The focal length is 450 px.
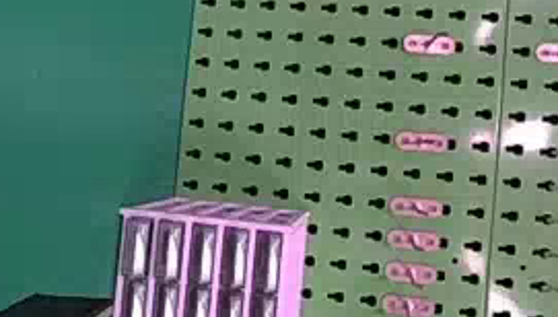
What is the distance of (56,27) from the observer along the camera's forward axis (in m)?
0.457

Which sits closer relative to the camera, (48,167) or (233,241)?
(48,167)

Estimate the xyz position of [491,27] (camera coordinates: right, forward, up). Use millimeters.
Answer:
(325, 638, 200)

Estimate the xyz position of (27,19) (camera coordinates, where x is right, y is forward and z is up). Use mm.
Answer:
(-228, 425, 128)

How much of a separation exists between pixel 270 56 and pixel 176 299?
382mm

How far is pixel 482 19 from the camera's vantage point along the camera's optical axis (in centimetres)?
64.1

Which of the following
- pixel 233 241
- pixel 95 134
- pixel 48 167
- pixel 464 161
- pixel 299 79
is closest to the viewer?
pixel 48 167

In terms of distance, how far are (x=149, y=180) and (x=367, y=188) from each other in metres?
0.323

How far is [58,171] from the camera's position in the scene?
48.7 centimetres

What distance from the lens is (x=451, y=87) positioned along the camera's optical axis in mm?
652

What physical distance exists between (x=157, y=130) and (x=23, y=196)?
24.8cm

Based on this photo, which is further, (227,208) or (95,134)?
(227,208)

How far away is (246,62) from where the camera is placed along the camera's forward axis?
2.374 ft

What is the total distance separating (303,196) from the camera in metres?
0.708

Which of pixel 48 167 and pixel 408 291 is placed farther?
pixel 408 291

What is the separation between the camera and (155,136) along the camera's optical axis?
66.7 cm

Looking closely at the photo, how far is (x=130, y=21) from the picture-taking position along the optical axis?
1.886ft

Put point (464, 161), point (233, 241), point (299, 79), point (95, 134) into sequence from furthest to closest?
point (299, 79), point (464, 161), point (233, 241), point (95, 134)

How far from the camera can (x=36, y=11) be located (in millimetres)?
432

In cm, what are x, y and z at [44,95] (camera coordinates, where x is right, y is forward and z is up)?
(-22.6, 45.4, 6.2)

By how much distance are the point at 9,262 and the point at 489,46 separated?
66.3cm

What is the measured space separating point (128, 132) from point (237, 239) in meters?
0.200

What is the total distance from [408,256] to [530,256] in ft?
0.589
